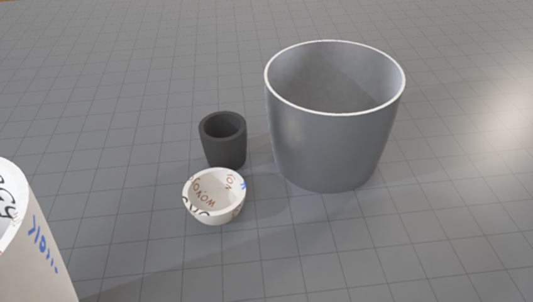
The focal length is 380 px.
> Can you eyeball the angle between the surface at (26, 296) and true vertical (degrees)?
7
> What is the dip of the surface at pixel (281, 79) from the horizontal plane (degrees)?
88
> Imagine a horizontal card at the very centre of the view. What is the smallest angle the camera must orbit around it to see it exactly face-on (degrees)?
47
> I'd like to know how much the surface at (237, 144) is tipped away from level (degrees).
88
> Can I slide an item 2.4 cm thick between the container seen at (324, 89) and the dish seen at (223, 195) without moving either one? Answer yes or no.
Yes.
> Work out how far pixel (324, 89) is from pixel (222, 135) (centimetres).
10.8
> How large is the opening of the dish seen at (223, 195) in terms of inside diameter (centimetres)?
4.3
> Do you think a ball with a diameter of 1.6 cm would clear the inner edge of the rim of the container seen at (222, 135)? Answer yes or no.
Yes.
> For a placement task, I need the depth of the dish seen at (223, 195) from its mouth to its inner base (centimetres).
1.6
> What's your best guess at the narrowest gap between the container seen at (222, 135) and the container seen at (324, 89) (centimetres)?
1.9
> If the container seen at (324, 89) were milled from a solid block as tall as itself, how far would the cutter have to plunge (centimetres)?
8.6
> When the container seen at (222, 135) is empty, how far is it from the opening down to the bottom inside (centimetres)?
3.8
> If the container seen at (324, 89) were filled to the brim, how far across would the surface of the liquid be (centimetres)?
10.4
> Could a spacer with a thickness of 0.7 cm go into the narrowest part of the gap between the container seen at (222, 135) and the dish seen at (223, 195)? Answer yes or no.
Yes.
